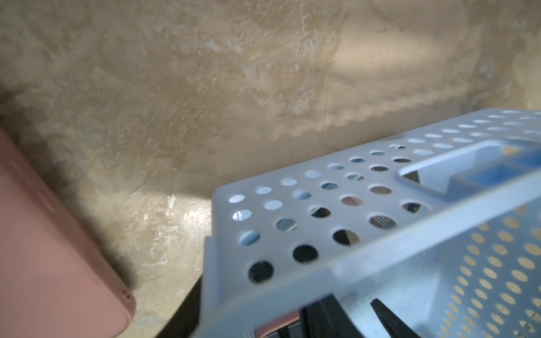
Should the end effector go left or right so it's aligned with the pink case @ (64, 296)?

Relative to the end effector, the pink case @ (64, 296) falls on the left.

